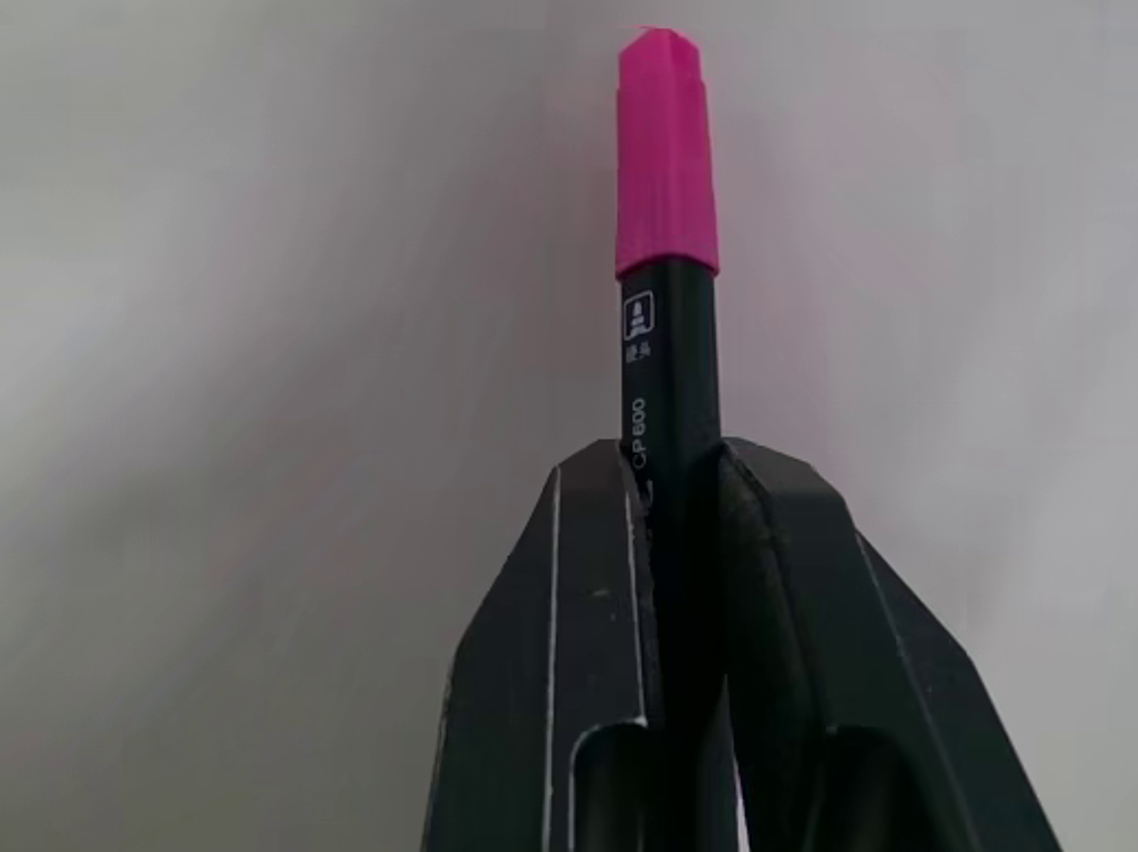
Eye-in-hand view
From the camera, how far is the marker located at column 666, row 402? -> ~9 cm
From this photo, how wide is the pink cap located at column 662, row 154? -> ~1 cm
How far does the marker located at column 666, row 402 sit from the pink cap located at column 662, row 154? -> ~3 cm
